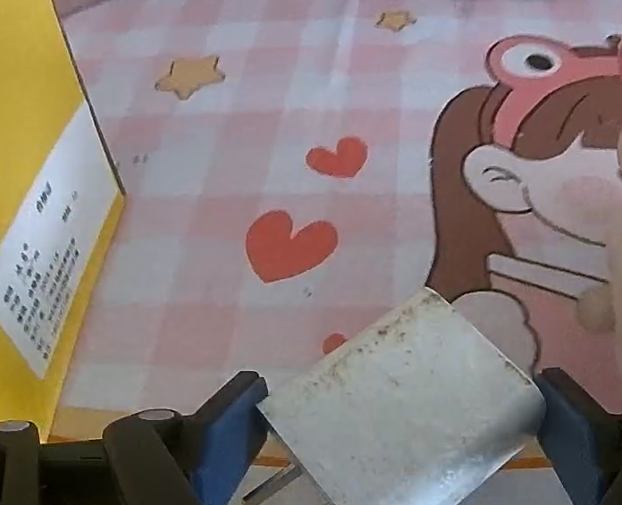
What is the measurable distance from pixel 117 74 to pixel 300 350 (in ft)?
0.642

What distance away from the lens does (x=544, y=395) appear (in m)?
0.124

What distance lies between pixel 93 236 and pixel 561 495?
180mm

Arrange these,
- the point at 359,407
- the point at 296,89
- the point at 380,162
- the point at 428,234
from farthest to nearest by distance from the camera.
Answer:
1. the point at 296,89
2. the point at 380,162
3. the point at 428,234
4. the point at 359,407

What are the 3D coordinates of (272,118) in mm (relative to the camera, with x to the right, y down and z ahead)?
(-18, -58, 287)

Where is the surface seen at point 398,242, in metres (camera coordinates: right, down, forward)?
(0.031, -0.003, 0.235)

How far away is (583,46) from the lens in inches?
11.85

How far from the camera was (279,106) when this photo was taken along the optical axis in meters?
0.293

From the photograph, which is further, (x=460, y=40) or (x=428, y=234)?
(x=460, y=40)

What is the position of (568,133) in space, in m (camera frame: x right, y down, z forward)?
(0.107, -0.050, 0.261)

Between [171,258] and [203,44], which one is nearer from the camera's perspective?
[171,258]

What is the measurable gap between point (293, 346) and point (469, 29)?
7.77 inches

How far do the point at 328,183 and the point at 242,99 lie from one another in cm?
7.1

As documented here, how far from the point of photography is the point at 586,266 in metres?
0.217

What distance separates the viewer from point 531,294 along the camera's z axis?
0.213 m

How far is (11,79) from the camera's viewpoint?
0.176m

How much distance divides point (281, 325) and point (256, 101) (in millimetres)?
123

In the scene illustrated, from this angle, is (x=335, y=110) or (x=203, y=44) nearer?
(x=335, y=110)

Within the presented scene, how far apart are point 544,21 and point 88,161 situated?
23.7 cm

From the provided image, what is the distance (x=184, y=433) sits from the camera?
0.348 ft

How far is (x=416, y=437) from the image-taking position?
121 millimetres

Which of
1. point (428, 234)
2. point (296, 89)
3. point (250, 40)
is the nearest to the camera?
point (428, 234)

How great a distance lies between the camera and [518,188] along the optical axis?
0.244 metres
